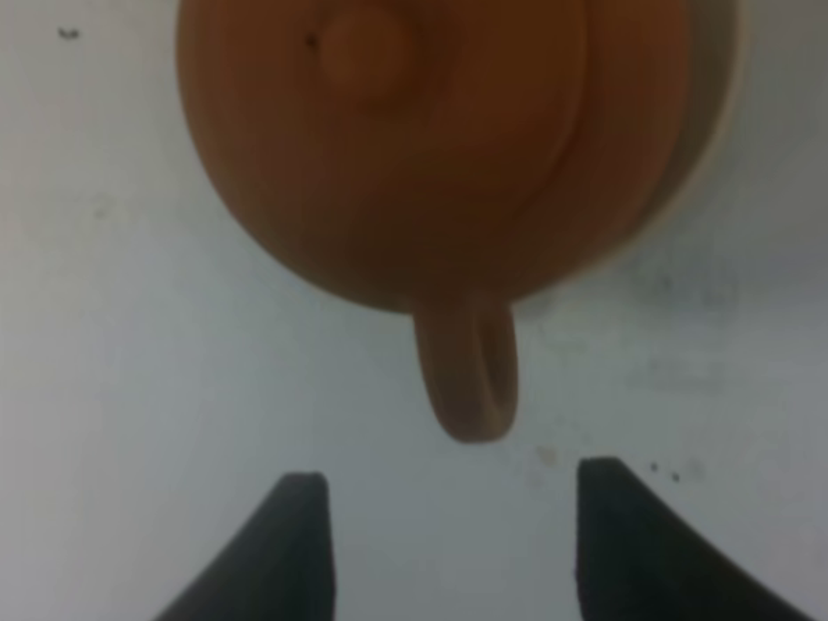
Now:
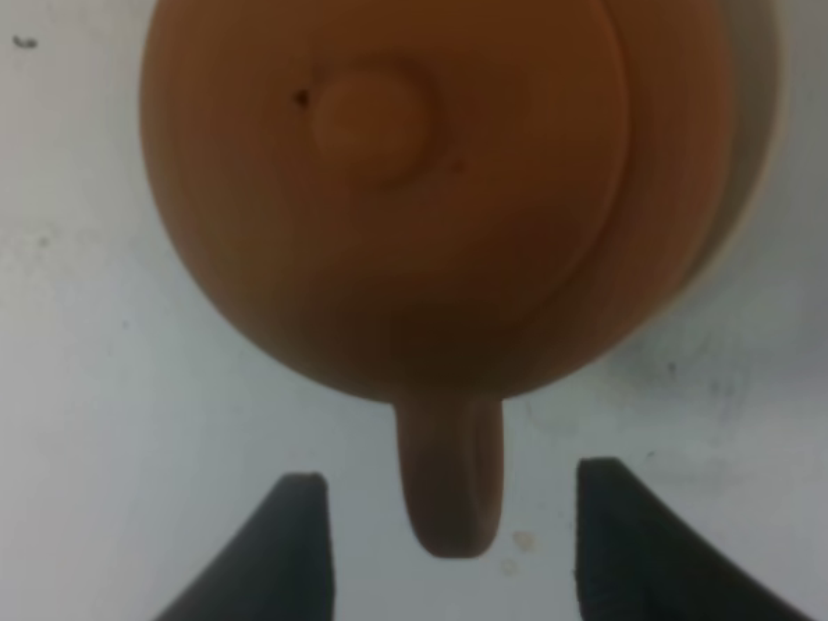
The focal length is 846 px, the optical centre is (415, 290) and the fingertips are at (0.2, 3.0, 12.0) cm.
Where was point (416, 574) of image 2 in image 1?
[445, 473]
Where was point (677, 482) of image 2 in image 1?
[677, 388]
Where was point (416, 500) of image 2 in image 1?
[436, 391]
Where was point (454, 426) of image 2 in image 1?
[466, 326]
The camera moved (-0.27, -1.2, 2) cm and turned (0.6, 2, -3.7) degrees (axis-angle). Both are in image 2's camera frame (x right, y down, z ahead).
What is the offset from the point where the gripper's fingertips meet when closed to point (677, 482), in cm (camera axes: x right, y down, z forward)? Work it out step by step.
Same point in image 1: (677, 388)
Lens distortion: small
Corrected for the turn = (677, 388) rotated by (-0.6, -2, 3.7) degrees = (638, 412)
Disparity in y = 412 − 482 = -70 px
Pixels from centre = 412 − 290 = 122 px
Depth = (focal length × move down − pixels from centre × move ahead) / disparity = (846 × (-1.2) − 122 × 2) / (-70) = (-1015.2 − 244) / (-70) = -1259.2 / (-70) = 18.0 cm
Right of the camera = (x − centre x) × depth / focal length = (677 − 415) × 18.0 / 846 = 5.6 cm
Down from the camera = (y − centre y) × depth / focal length = (482 − 290) × 18.0 / 846 = 4.1 cm
From the fingertips = (right, down, depth) − fingertips = (5.6, 4.1, 18.0) − (0.2, 3.0, 12.0) = (5.4, 1.1, 6.0) cm
Between the fingers? no
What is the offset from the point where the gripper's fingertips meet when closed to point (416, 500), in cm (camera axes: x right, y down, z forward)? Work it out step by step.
Same point in image 1: (436, 391)
Lens distortion: small
Corrected for the turn = (436, 391) rotated by (-0.6, -2, 3.7) degrees = (400, 400)
Disparity in y = 400 − 500 = -100 px
Pixels from centre = 400 − 290 = 110 px
Depth = (focal length × move down − pixels from centre × move ahead) / disparity = (846 × (-1.2) − 110 × 2) / (-100) = (-1015.2 − 220) / (-100) = -1235.2 / (-100) = 12.4 cm
Right of the camera = (x − centre x) × depth / focal length = (416 − 415) × 12.4 / 846 = 0.0 cm
Down from the camera = (y − centre y) × depth / focal length = (500 − 290) × 12.4 / 846 = 3.1 cm
From the fingertips = (right, down, depth) − fingertips = (0.0, 3.1, 12.4) − (0.2, 3.0, 12.0) = (-0.2, 0.1, 0.4) cm
Between the fingers? yes
